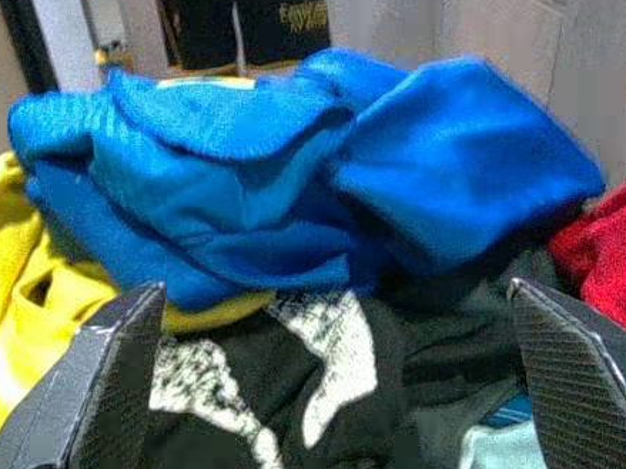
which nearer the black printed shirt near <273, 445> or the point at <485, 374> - The black printed shirt near <273, 445>
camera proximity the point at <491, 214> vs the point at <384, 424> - The point at <384, 424>
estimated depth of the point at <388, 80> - 285 mm
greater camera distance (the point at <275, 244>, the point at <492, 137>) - The point at <492, 137>
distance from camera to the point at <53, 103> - 246 mm
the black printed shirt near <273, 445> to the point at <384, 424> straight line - 42 mm
